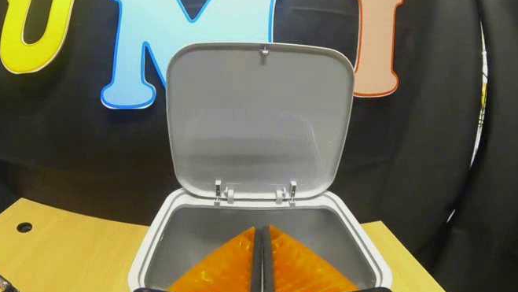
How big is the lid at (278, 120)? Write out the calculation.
Real size ≈ 18.3 cm
Edge pixels: (167, 120), (348, 120)
Size in pixels = 348 - 167 = 181 px
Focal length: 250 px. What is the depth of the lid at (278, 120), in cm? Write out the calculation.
Distance = focal length * real size / size in pixels = 250 * 18.3 / 181 = 25.3 cm
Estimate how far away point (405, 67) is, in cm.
47.6
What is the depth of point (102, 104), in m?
0.415
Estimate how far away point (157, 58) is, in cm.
39.7
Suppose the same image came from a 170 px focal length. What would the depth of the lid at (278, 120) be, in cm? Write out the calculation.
Distance = focal length * real size / size in pixels = 170 * 18.3 / 181 = 17.2 cm
